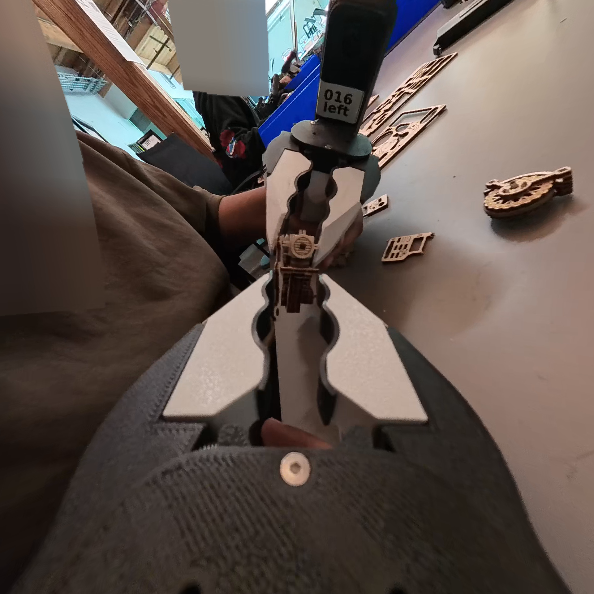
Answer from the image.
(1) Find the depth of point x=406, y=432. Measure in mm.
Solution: 60
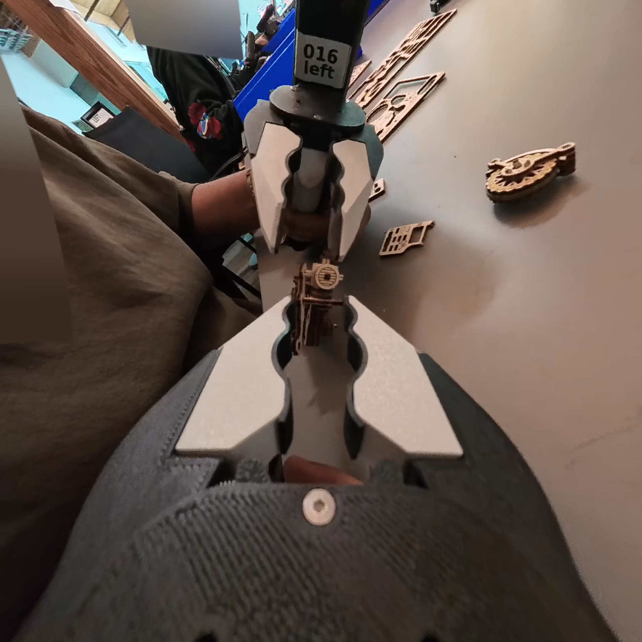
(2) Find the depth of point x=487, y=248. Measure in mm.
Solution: 167
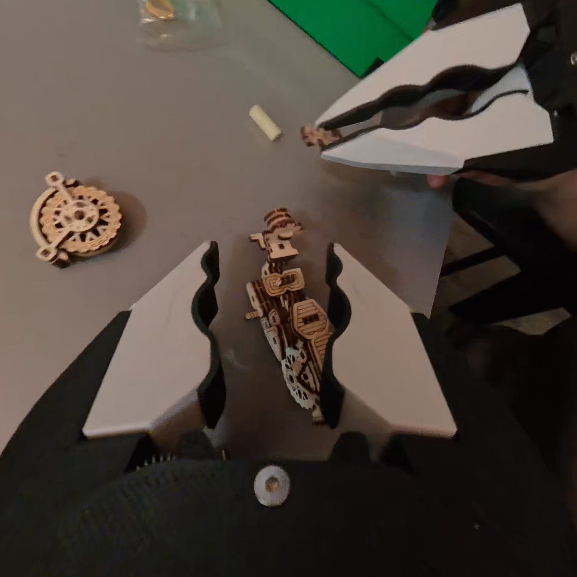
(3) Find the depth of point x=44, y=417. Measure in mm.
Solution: 63
